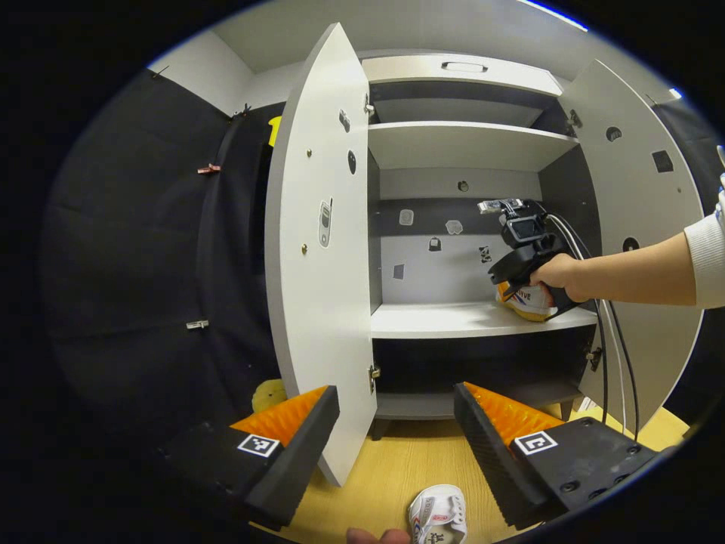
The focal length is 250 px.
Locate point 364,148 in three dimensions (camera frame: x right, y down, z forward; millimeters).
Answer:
(-4, -246, 374)

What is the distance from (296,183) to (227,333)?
940 mm

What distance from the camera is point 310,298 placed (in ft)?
0.68

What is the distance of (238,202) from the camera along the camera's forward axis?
34.66 inches

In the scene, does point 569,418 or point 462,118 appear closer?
point 569,418

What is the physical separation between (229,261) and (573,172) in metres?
1.17

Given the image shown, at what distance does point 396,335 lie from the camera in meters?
0.40

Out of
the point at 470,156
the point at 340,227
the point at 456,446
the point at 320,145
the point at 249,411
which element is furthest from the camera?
the point at 249,411

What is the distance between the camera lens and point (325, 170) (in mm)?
231

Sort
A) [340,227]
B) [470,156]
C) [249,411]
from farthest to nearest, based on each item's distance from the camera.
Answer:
[249,411]
[470,156]
[340,227]

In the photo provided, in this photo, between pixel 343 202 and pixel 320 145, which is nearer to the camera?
pixel 320 145

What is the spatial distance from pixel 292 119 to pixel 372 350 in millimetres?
425

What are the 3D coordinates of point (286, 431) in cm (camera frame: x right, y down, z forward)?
(-3.9, 8.5, 8.7)

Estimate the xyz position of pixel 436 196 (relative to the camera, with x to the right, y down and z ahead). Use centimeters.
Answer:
(20.3, -24.6, 62.9)

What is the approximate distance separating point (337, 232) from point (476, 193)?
0.52 metres

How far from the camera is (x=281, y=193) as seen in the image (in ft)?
0.53

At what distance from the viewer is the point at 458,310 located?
51.5 centimetres

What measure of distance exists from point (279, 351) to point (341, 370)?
0.401ft

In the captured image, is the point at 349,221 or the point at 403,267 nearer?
the point at 349,221

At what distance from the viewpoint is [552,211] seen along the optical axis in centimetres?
48.7

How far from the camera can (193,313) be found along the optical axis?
0.79 m

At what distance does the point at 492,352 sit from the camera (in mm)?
595

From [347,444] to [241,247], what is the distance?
868mm
